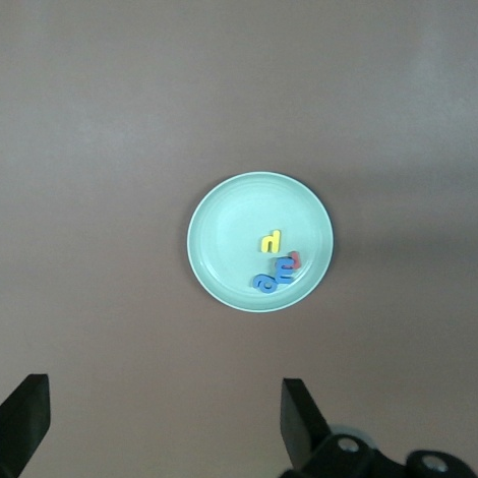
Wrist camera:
end effector lateral offset to the round pale mint-green plate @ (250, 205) (cm; count right as positive): 9.3
the round pale mint-green plate along-axis offset from the fingertips (cm): 40.4
EE-frame vertical error the round pale mint-green plate (cm; count down as positive): -8.7
